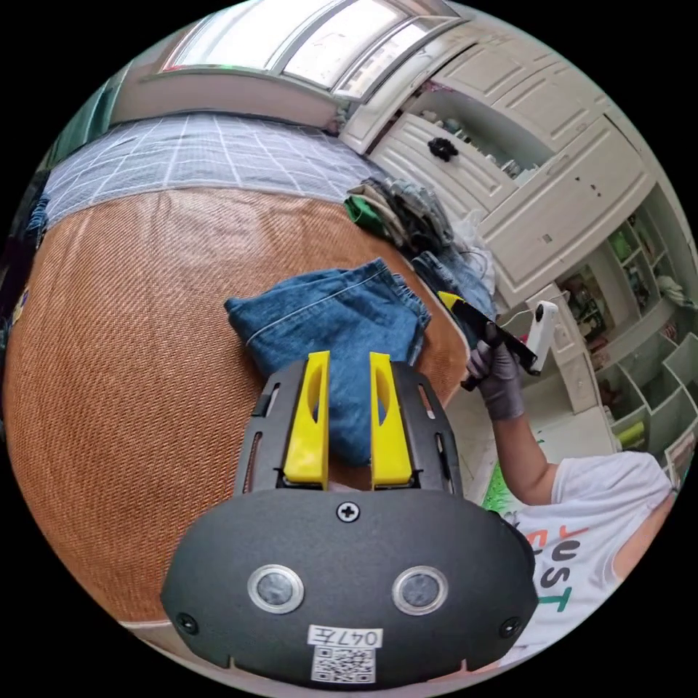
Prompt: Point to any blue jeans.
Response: column 331, row 321

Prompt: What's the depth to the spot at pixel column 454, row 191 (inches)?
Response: 78.8 inches.

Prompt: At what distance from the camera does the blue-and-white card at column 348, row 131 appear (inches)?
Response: No blue-and-white card visible.

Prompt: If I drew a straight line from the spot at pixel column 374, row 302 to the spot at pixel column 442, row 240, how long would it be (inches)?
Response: 38.6 inches.

